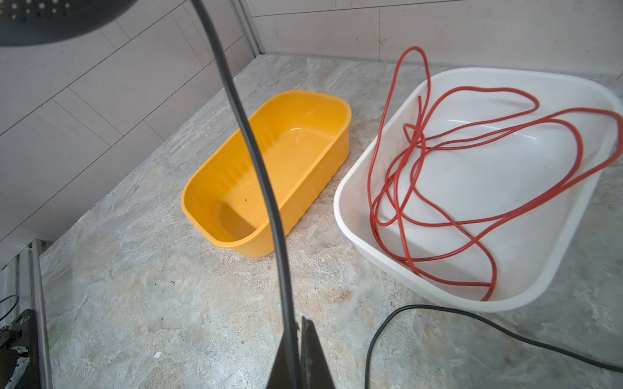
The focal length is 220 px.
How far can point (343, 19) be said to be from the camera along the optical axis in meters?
0.46

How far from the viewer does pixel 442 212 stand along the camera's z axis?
0.24 meters

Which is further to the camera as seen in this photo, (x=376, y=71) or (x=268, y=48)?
(x=268, y=48)

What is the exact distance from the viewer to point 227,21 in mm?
602

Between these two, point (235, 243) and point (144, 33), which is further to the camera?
point (144, 33)

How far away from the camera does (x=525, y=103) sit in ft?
0.77

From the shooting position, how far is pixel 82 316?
34.0cm

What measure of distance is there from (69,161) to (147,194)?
0.22m

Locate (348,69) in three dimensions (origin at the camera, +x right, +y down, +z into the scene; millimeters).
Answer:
(100, -271, 452)

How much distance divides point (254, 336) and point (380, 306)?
0.14 m

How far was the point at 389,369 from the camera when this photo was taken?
0.19m

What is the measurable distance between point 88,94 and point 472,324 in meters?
0.75

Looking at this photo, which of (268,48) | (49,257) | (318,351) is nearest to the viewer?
(318,351)

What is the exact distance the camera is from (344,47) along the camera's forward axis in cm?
49.9

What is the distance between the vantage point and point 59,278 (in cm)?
40.8

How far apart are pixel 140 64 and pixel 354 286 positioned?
0.65 m

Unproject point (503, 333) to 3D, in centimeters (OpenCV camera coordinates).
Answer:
(16.9, 9.6, 18.0)
